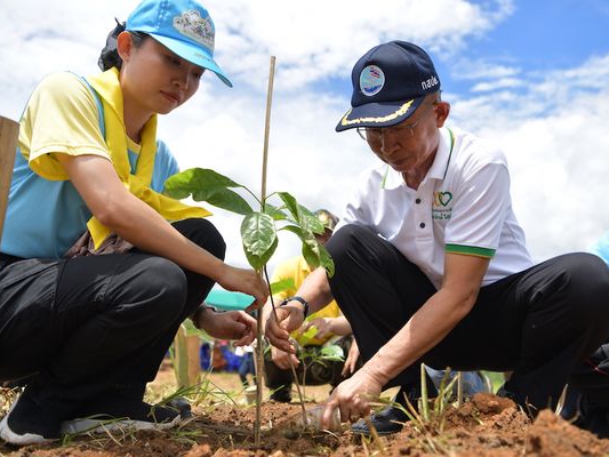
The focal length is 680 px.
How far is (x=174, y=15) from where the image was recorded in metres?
2.18

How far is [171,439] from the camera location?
2021 millimetres

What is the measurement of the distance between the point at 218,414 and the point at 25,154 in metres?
1.23

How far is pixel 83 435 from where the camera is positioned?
204 cm

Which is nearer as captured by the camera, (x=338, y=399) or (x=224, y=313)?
(x=338, y=399)

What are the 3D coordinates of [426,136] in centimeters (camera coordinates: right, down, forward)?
(40, -30, 223)

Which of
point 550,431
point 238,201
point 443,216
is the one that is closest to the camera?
point 550,431

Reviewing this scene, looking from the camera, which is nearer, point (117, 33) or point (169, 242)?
point (169, 242)

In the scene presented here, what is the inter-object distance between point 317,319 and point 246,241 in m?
1.86

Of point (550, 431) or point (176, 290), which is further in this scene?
point (176, 290)

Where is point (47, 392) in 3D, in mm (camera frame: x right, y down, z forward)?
(-768, 490, 2057)

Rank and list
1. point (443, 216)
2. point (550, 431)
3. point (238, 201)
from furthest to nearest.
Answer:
point (443, 216) → point (238, 201) → point (550, 431)

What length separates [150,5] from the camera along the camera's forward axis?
222cm

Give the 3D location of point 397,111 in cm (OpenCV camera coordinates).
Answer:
(29, -36, 212)

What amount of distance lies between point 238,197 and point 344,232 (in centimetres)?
67

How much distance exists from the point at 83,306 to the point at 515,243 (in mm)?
1462

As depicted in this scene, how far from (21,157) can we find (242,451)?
1.19 metres

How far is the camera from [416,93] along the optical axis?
2.16 meters

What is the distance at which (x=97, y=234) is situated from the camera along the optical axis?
205 cm

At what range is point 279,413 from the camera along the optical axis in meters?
2.74

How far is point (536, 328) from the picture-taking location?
2.15 m

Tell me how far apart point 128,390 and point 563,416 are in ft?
6.12

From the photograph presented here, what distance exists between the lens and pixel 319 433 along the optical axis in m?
2.06
